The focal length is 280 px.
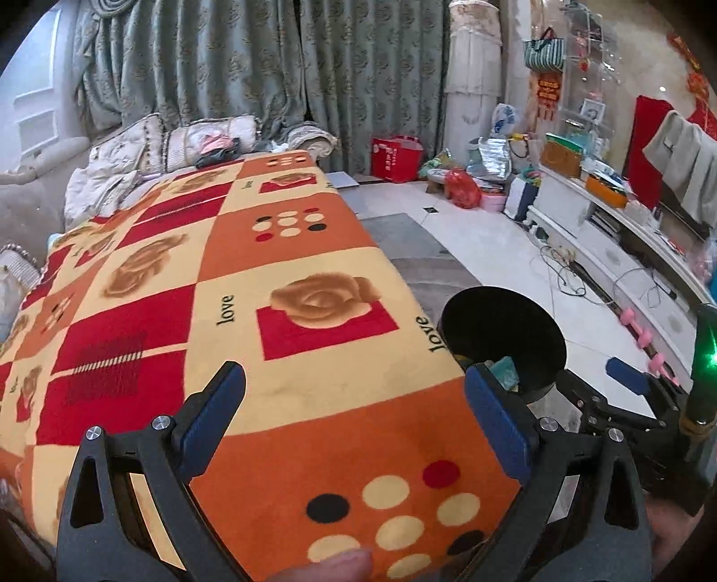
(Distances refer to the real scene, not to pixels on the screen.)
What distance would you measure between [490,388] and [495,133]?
2355mm

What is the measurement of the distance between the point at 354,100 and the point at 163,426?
2331 millimetres

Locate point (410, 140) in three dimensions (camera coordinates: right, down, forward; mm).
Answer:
(476, -1288, 2046)

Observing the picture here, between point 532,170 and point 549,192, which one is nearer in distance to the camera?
point 549,192

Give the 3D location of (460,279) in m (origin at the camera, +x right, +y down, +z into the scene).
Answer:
(0.480, -0.061, 1.193)

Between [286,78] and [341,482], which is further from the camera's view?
[286,78]

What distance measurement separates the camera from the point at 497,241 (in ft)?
4.793

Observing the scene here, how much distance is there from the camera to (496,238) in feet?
4.882

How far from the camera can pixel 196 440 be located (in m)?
0.065

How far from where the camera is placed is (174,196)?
0.729m

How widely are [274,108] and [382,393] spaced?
1.960 m

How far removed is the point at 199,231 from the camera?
525 mm

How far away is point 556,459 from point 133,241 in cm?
79.4

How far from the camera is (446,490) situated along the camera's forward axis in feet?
0.608

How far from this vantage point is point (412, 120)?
6.719 ft

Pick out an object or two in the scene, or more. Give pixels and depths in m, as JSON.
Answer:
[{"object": "orange blanket", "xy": [314, 269], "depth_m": 0.418}, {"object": "bin", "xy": [502, 331], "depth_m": 0.431}]

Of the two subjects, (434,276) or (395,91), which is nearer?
(434,276)

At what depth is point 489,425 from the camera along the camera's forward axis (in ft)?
0.277
